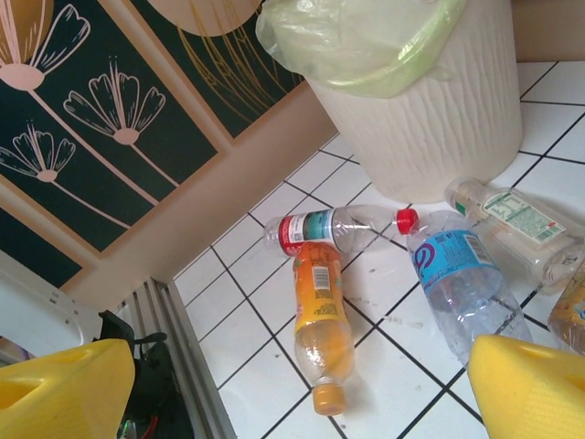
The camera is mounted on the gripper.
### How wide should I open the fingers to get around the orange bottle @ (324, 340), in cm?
Approximately 5.8 centimeters.

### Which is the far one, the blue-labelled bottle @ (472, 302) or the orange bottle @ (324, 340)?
Farther: the orange bottle

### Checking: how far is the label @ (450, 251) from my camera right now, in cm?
About 33.4 centimeters.

